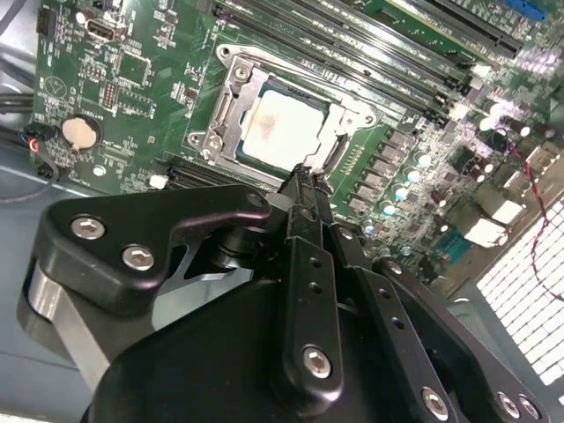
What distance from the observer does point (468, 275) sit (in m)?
0.248

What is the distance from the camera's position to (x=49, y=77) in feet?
0.656

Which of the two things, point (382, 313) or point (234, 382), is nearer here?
point (234, 382)

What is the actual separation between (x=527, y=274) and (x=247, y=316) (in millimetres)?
206

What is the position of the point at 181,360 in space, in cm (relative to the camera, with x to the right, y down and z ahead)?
(-1.7, 2.6, 5.9)

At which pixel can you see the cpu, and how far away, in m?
[284, 132], 0.212 m

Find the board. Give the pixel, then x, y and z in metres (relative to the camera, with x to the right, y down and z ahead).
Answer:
(132, 97), at (-0.088, -0.067, 0.207)

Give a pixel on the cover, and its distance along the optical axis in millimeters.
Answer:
(352, 110), 211 millimeters

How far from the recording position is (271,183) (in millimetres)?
238

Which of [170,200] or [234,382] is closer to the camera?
[234,382]

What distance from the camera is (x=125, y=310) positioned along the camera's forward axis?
0.068 m

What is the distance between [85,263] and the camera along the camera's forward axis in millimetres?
64

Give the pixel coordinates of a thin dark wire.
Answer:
[336, 154]

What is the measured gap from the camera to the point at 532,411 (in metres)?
0.079

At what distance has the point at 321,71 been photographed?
19.9 cm

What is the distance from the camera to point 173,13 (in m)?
0.184

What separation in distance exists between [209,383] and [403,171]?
207 mm

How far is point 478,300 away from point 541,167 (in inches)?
3.72

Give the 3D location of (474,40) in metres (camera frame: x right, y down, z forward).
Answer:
(0.106, -0.092, 0.188)

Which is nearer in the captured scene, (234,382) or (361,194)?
(234,382)

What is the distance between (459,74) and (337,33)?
74mm
